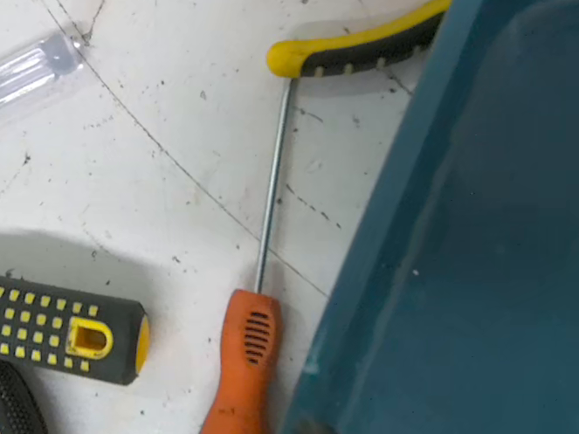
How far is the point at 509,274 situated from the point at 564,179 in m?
0.031

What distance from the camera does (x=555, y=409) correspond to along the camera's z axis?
20.6 cm

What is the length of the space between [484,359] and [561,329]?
0.022m

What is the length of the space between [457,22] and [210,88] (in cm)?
9.2

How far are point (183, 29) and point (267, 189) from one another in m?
0.066

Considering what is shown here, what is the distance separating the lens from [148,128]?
0.217 meters

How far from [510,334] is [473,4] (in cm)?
9.7

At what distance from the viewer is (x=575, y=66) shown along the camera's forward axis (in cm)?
21.0

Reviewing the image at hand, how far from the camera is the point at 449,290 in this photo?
20.8 centimetres

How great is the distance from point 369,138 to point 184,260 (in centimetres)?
7.5

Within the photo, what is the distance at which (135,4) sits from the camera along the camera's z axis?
220mm

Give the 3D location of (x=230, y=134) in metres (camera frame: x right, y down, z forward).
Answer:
(-0.022, -0.028, 0.216)

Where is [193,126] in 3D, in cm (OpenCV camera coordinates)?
(-3.6, -3.2, 21.6)

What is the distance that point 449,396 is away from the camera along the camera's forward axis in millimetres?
207

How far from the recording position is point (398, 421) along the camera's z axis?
20.8 cm

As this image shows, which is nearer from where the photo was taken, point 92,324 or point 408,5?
point 92,324

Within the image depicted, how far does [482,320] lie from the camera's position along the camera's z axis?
0.208 metres

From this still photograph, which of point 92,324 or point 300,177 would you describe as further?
point 300,177

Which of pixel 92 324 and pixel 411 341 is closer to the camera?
pixel 92 324

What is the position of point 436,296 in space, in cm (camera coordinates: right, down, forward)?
(4.1, 2.1, 20.8)

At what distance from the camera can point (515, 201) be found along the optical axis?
8.23 inches
